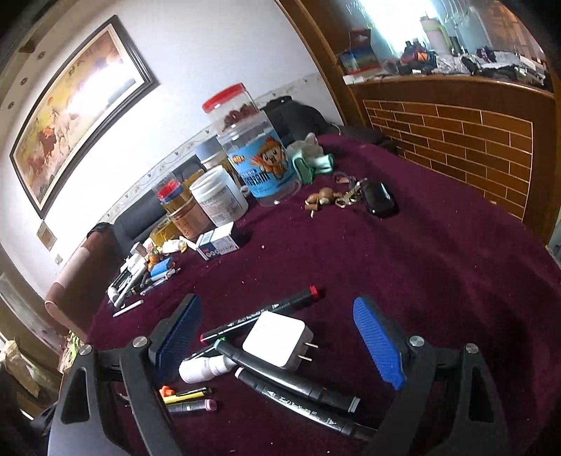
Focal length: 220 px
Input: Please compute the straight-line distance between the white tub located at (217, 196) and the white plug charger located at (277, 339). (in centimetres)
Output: 30.4
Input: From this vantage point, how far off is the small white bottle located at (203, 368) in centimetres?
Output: 17.6
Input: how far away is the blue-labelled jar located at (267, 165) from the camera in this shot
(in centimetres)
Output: 35.5
